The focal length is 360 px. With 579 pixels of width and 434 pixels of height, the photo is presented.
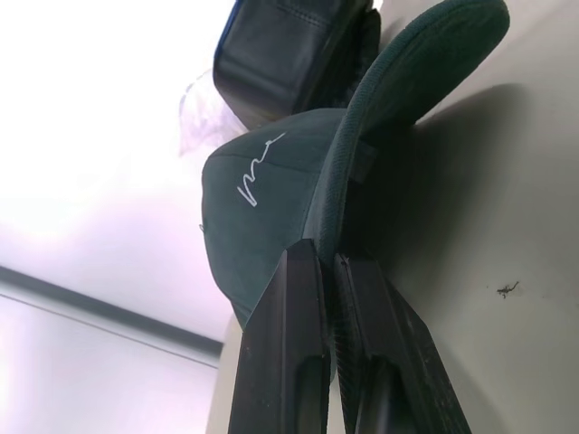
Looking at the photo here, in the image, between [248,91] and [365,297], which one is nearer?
[365,297]

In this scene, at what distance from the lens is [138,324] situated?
899mm

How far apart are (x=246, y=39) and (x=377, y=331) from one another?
0.356 m

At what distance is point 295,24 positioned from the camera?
0.345m

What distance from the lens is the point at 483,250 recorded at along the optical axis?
0.116 metres

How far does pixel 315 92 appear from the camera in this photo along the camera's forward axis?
14.25 inches

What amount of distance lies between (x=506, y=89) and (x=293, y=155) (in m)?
0.092

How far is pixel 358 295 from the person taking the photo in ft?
0.223

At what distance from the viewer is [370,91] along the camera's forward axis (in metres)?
0.089

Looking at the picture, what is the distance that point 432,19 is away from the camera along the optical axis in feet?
0.302

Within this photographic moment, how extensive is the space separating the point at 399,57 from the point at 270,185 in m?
0.082

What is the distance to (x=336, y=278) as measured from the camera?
78 mm

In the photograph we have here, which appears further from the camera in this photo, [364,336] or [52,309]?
[52,309]

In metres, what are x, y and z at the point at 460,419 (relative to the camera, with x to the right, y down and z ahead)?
(0.028, 0.033, 0.057)

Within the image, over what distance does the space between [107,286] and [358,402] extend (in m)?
0.967

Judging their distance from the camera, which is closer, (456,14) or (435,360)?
(435,360)

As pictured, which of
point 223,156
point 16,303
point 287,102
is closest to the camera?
point 223,156

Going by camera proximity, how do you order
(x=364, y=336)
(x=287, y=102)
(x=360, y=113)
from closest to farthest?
(x=364, y=336) → (x=360, y=113) → (x=287, y=102)

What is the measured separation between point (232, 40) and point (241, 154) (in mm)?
220

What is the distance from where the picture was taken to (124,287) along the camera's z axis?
902 millimetres

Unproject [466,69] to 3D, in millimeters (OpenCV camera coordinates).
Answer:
(76, -65, 152)

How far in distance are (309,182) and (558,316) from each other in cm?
8.8

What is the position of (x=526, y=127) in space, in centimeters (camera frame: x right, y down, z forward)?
(8.6, -3.3, 12.7)
